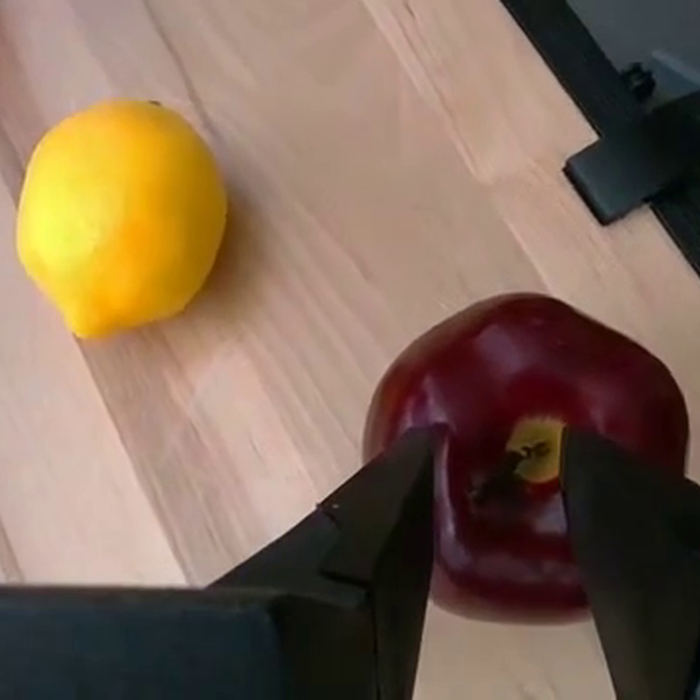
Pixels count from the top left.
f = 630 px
Edge to edge, how wide is the lemon? 57 mm.
Tell me how far into the scene the lemon sits, measured from the camera. 162 mm.
